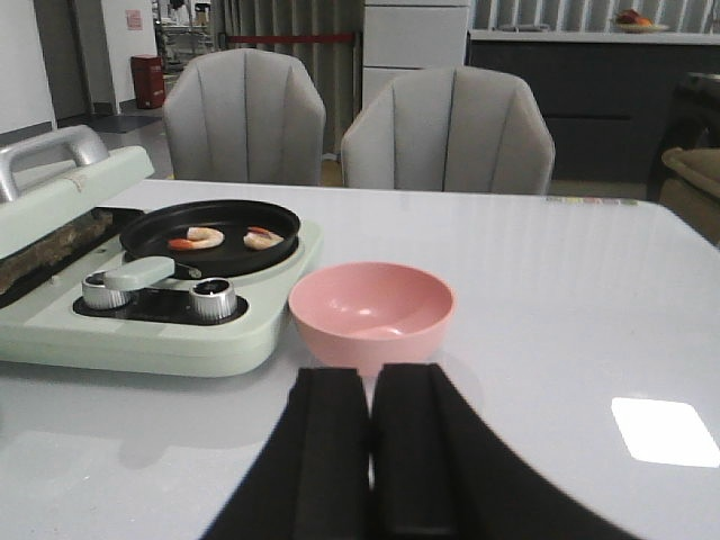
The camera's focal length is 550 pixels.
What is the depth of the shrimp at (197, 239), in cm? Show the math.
Real size: about 4.7 cm
Edge pixels: (172, 239), (223, 239)
Apparent size = 223 - 172 = 51 px
Depth = focal length * real size / apparent size = 550 * 4.7 / 51 = 50.7 cm
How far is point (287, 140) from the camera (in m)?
1.765
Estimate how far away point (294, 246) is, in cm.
52.1
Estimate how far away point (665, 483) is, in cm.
34.1
